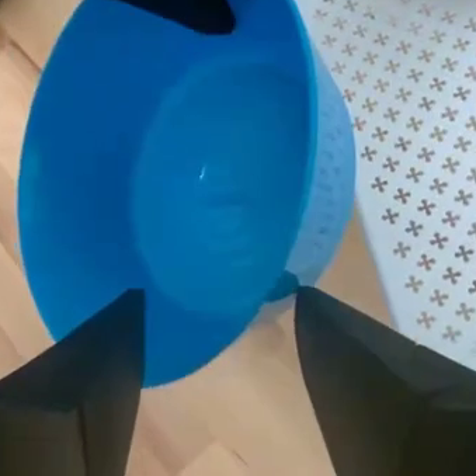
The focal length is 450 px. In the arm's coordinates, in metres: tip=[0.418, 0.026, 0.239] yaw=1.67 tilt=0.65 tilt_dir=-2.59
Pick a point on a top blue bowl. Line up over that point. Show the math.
Top blue bowl: pixel (167, 148)
Where the gripper would land: (249, 311)
Gap right in the image ≈ -0.031 m
Gap up in the image ≈ 0.062 m
Image right, in the arm's axes = (cos(yaw), sin(yaw)) = (cos(1.67), sin(1.67)) = (-0.099, 0.995)
Image up, in the arm's axes = (-sin(yaw), cos(yaw)) = (-0.995, -0.099)
Move = gap right × image right + gap up × image up = -0.031 × (-0.099, 0.995) + 0.062 × (-0.995, -0.099) = (-0.059, -0.037) m
New position = tip + move = (0.418, 0.026) + (-0.059, -0.037) = (0.359, -0.011) m
Length of the move = √((-0.059)² + (-0.037)²) = 0.070 m
Already lined up (within 0.02 m)? 0.070 ≥ 0.02, so no
